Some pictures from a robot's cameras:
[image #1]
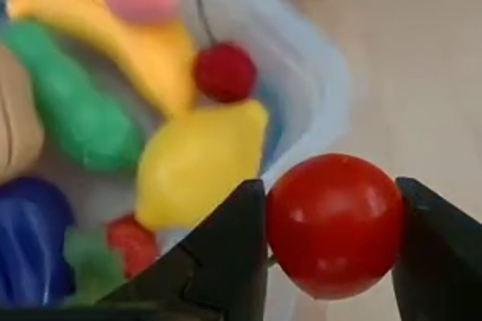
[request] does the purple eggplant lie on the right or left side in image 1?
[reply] left
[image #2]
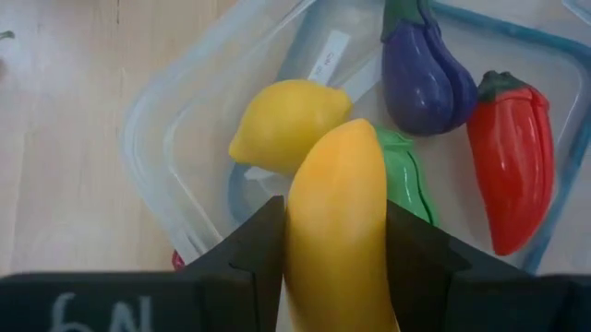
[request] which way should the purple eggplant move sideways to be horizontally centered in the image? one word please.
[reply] left
